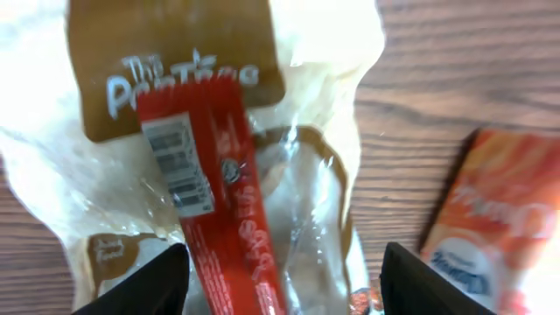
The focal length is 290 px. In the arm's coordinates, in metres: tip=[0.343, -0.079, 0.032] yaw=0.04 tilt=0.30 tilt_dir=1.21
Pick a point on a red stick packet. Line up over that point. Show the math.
Red stick packet: pixel (191, 114)
Going straight down, the gripper lands at: (278, 258)
Error right in the picture ~ -0.026 m
Error up in the picture ~ 0.047 m
Picture right, in the arm's axes = (cos(yaw), sin(yaw)) = (cos(0.04), sin(0.04)) = (0.999, 0.040)
Picture up, in the arm's axes = (-sin(yaw), cos(yaw)) = (-0.040, 0.999)
Move = error right * picture right + error up * picture up = -0.026 * (0.999, 0.040) + 0.047 * (-0.040, 0.999) = (-0.028, 0.046) m
New position = tip + move = (0.343, -0.079) + (-0.028, 0.046) = (0.315, -0.033) m
Distance to move = sqrt((-0.028)**2 + 0.046**2) = 0.054 m
Lined up to begin with (within 0.02 m)? 0.054 >= 0.02, so no
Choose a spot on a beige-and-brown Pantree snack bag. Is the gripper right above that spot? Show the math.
Beige-and-brown Pantree snack bag: pixel (94, 52)
Going straight down, the gripper lands at: (278, 258)
Error right in the picture ~ -0.065 m
Error up in the picture ~ 0.070 m
Picture right, in the arm's axes = (cos(yaw), sin(yaw)) = (cos(0.04), sin(0.04)) = (0.999, 0.040)
Picture up, in the arm's axes = (-sin(yaw), cos(yaw)) = (-0.040, 0.999)
Move = error right * picture right + error up * picture up = -0.065 * (0.999, 0.040) + 0.070 * (-0.040, 0.999) = (-0.068, 0.067) m
New position = tip + move = (0.343, -0.079) + (-0.068, 0.067) = (0.275, -0.012) m
Distance to move = sqrt((-0.068)**2 + 0.067**2) = 0.095 m
Lined up (within 0.02 m)? 0.095 >= 0.02, so no
